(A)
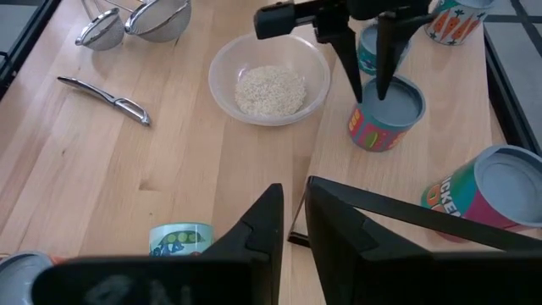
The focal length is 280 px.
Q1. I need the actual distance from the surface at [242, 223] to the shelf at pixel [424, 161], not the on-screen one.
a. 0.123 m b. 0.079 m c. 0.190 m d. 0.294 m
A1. d

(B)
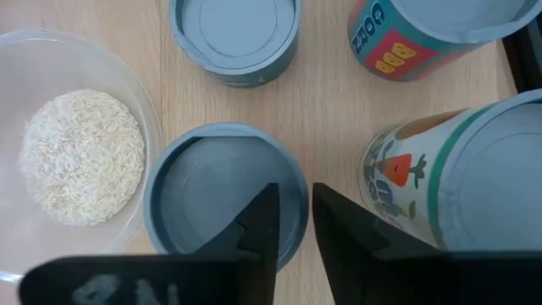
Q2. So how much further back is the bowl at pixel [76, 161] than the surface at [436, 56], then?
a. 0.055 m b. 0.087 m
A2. b

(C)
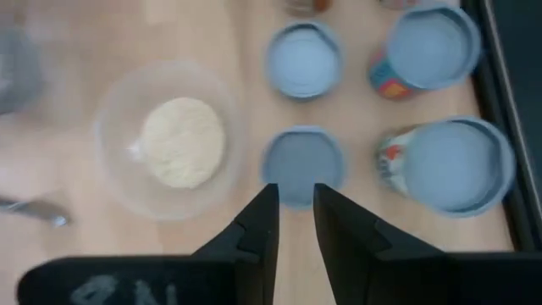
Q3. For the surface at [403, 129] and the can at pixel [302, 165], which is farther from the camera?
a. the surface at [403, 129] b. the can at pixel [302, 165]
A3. a

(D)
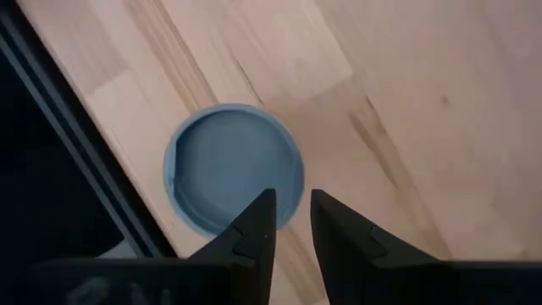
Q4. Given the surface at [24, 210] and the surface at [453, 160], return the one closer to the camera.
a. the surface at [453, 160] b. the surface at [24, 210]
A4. a

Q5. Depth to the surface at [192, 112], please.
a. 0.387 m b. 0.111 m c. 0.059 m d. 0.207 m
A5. d

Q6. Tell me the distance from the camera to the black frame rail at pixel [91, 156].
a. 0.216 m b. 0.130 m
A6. a

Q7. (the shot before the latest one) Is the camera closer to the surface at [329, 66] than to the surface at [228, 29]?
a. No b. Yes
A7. b

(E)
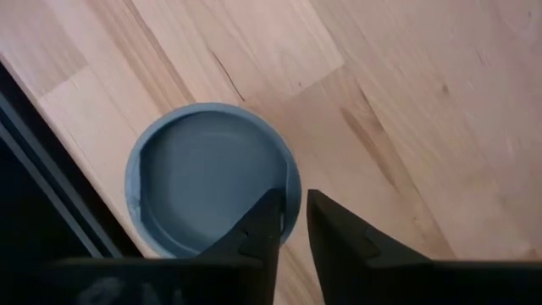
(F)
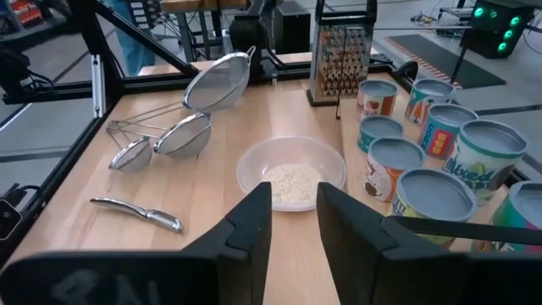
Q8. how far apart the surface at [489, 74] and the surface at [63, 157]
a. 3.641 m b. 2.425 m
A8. a

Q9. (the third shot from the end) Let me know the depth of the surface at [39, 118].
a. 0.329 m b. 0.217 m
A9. b

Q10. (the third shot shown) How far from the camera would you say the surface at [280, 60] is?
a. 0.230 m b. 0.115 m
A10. a

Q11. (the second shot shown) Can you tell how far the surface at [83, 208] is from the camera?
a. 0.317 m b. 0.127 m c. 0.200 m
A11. c

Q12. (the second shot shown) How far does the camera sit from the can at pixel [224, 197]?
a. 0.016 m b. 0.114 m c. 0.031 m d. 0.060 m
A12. b

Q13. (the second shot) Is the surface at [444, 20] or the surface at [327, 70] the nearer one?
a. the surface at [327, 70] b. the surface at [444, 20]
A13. b

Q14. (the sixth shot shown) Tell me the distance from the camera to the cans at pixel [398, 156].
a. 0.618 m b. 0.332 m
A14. b

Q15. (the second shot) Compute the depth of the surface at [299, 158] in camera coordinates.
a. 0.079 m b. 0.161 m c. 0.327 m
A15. b

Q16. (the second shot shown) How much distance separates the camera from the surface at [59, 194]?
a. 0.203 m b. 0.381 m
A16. a

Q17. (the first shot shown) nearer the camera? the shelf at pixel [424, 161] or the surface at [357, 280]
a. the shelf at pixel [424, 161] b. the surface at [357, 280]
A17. b

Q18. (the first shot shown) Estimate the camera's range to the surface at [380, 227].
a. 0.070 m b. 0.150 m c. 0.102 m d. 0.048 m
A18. a

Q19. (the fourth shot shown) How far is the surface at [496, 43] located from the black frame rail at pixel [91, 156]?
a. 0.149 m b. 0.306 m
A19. b

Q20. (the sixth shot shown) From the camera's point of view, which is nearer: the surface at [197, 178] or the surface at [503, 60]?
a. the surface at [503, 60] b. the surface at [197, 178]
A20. b

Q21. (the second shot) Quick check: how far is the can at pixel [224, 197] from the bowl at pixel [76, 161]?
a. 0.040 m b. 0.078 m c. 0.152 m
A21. c

